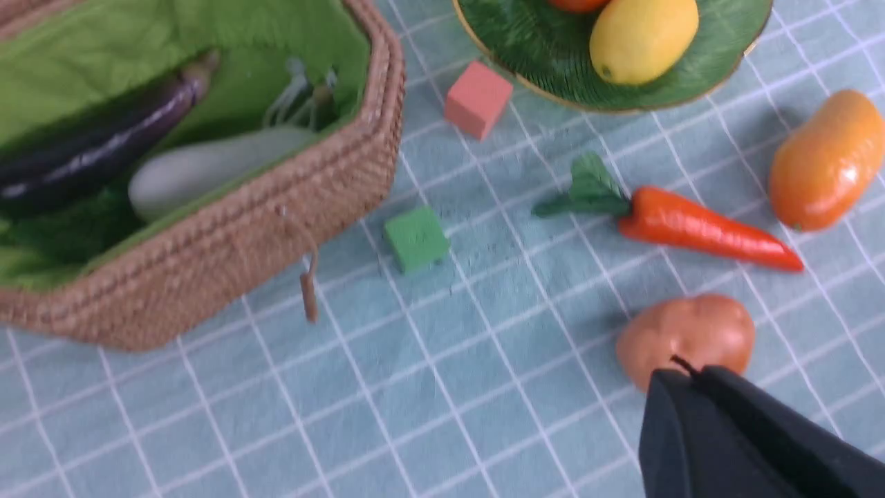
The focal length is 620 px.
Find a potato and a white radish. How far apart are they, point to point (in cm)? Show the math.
Potato: at (684, 339), depth ~ 38.8 cm
White radish: at (208, 169), depth ~ 37.3 cm
Gap across the image ~ 30.7 cm
Depth gap = 38.8 - 37.3 = 1.5 cm
Total distance = sqrt(gap across the image**2 + depth gap**2) = sqrt(30.7**2 + 1.5**2) = 30.7 cm
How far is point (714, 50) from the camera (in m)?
0.487
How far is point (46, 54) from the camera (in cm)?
34.4
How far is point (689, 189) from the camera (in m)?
0.486
